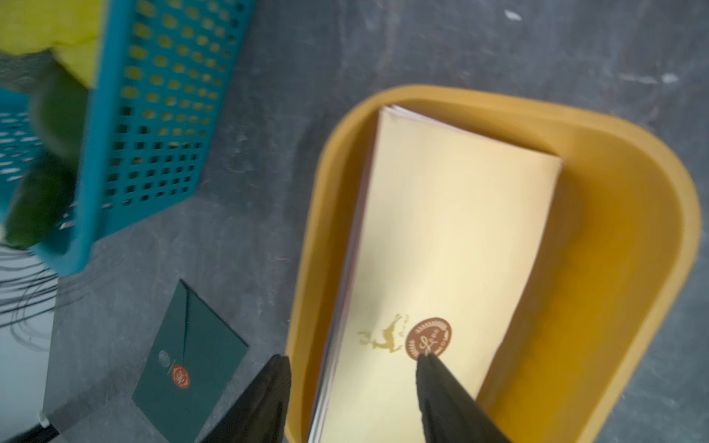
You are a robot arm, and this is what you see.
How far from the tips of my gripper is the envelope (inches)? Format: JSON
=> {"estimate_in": 11.0}
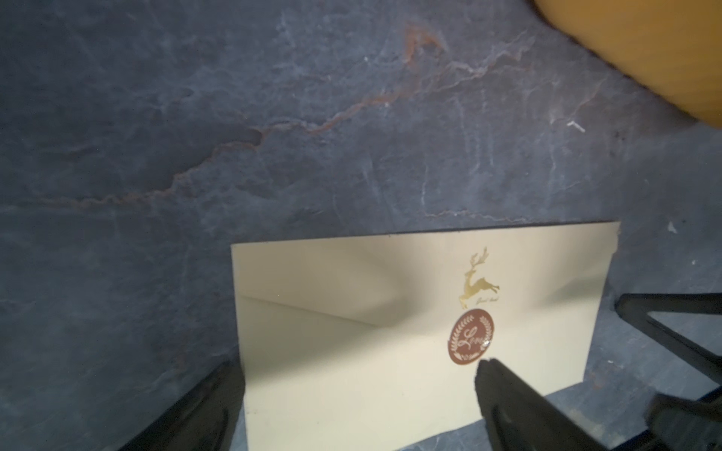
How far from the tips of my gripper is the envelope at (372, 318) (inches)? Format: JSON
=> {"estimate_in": 0.9}
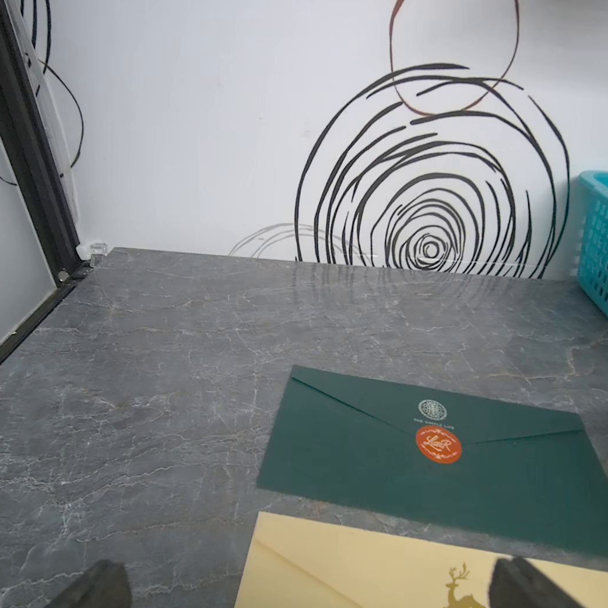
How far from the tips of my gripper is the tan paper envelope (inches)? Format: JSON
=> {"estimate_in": 4.4}
